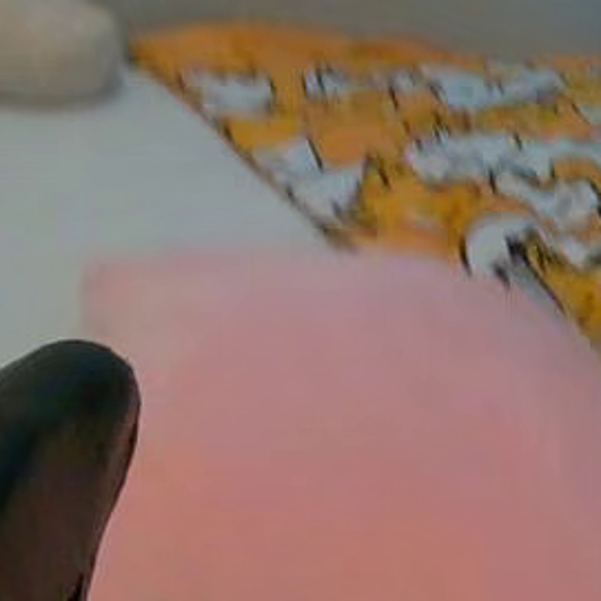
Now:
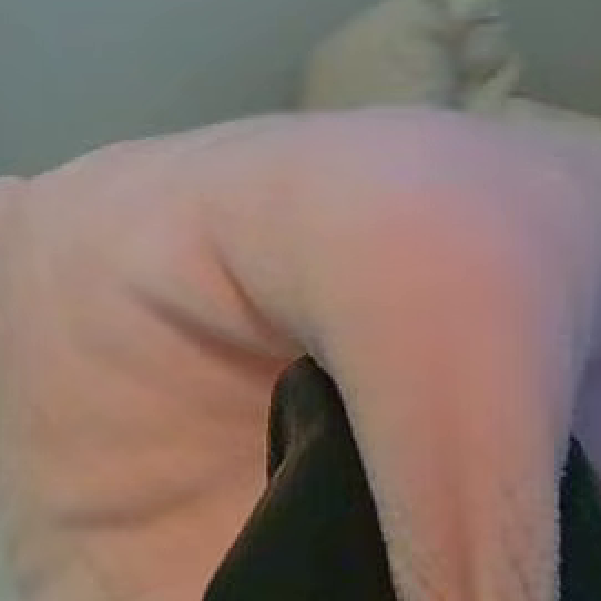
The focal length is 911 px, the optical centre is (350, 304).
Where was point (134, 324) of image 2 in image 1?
out of view
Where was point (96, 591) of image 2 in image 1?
out of view
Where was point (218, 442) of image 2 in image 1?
out of view
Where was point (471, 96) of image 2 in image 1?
out of view
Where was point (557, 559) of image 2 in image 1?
on the gripper
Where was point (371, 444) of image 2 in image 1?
out of view
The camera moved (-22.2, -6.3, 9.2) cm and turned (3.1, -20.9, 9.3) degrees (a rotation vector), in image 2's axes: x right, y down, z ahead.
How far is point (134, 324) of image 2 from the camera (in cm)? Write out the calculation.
Same point in image 1: out of view, so can't triangulate
Depth ≈ 12.8 cm
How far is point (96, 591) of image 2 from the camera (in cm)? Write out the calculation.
Same point in image 1: out of view, so can't triangulate
Depth ≈ 13.0 cm
